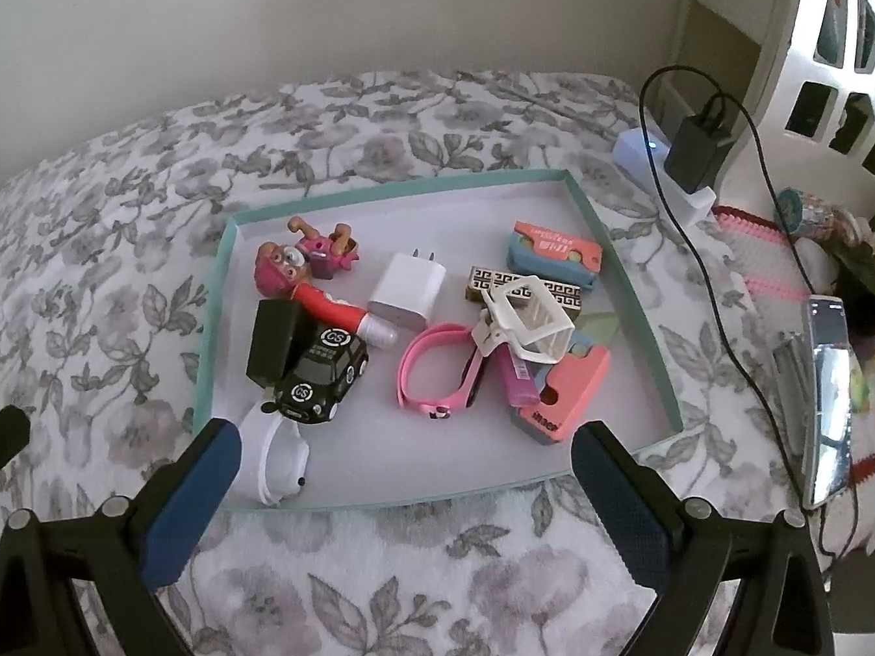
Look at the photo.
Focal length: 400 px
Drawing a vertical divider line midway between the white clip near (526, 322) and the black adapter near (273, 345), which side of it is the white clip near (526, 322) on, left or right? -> right
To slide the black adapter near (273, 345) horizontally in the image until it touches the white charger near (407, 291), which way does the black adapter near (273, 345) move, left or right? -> right
